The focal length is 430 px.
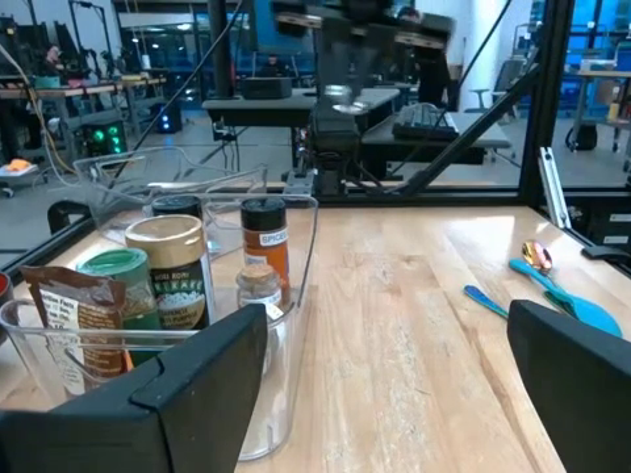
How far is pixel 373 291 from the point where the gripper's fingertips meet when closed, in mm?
372

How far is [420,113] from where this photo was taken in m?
1.12

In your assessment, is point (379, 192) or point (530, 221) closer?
point (530, 221)

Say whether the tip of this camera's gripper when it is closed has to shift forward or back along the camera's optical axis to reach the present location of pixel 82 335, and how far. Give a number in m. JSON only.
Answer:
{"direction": "forward", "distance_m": 0.128}

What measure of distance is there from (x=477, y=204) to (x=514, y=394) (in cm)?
48.1

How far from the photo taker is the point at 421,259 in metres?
0.55

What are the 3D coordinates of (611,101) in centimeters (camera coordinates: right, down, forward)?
(325.7, -148.4, 443.3)

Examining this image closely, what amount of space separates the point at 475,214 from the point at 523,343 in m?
0.64

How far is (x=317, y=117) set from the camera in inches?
27.92

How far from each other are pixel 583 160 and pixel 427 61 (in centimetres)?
445.7

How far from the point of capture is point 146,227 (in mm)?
345

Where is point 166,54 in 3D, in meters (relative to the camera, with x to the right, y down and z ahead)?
(-1.690, -2.071, 4.960)

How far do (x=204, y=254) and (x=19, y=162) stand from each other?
4183mm

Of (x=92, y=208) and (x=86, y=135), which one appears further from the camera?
(x=86, y=135)

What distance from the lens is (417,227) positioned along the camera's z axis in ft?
2.14

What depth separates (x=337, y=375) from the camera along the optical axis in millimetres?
350

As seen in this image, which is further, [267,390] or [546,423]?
[267,390]

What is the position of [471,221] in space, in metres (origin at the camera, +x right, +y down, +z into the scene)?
(0.252, -0.024, 0.671)

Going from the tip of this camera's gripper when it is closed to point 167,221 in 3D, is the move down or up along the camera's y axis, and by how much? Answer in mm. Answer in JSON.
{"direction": "up", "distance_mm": 32}

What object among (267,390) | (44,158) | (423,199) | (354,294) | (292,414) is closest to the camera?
(267,390)

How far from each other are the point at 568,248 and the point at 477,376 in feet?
1.06

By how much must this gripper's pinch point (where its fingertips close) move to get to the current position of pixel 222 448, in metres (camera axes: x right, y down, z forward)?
(-0.035, 0.020, -0.028)

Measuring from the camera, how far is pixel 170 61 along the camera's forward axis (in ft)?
16.38

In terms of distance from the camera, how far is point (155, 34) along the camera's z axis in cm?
487.1

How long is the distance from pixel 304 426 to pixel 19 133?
15.764 feet

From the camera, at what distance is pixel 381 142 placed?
3.317ft

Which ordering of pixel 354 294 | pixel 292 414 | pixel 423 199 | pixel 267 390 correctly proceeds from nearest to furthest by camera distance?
pixel 267 390
pixel 292 414
pixel 354 294
pixel 423 199
